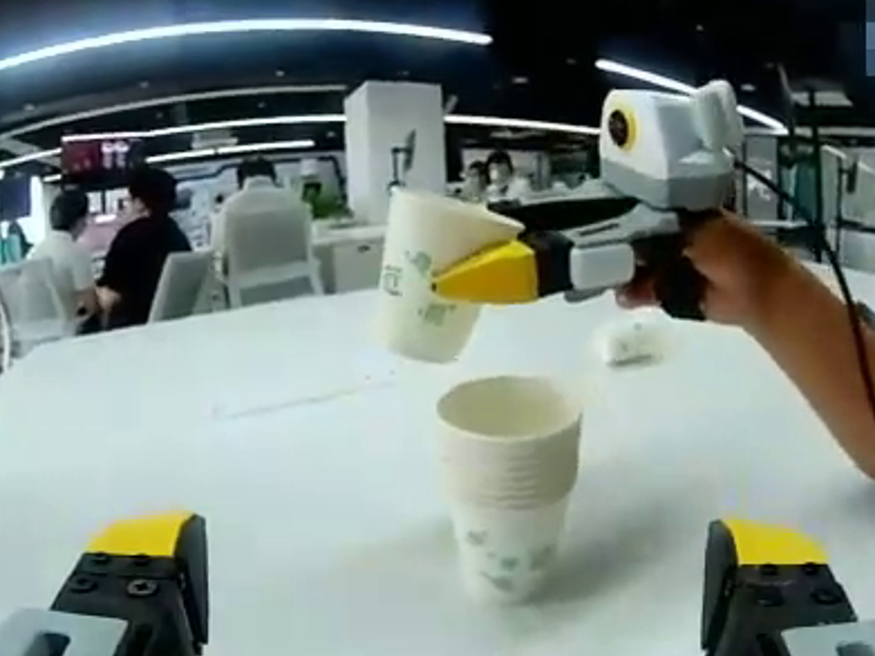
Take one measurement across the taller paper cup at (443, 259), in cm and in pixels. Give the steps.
Actual size ≈ 8.5 cm
Edge pixels: (416, 359), (459, 202)
Apparent size = sqrt((459 - 416)^2 + (359 - 202)^2) = 163 px
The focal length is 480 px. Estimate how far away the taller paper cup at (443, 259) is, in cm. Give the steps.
Depth = focal length * actual size / apparent size = 480 * 8.5 / 163 = 25.0 cm
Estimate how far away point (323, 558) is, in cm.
27.6
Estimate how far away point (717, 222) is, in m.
0.248
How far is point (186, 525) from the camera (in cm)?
9.1
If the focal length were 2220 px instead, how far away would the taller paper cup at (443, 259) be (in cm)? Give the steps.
Depth = focal length * actual size / apparent size = 2220 * 8.5 / 163 = 115.8 cm
